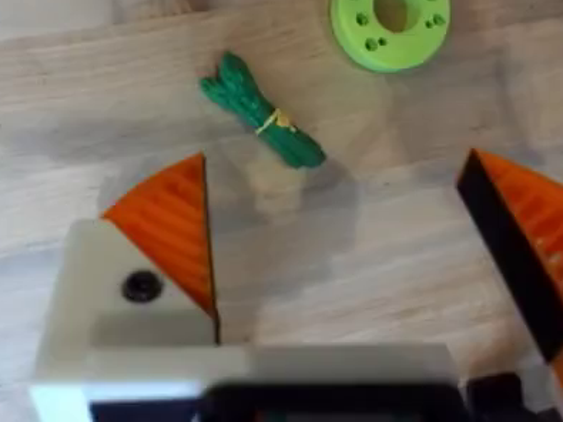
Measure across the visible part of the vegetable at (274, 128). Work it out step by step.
Actual size ~ 10.1 cm
Opposite edges: (215, 69), (314, 168)
Size in the image = sqrt((314 - 215)**2 + (168 - 69)**2) = 140 px
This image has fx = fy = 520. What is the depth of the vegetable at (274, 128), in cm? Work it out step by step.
Depth = focal length * actual size / size in the image = 520 * 10.1 / 140 = 37.5 cm
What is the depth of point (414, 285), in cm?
40.1
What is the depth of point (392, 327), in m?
0.40
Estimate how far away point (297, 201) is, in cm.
39.1
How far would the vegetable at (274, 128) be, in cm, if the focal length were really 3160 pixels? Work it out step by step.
Depth = focal length * actual size / size in the image = 3160 * 10.1 / 140 = 228.0 cm
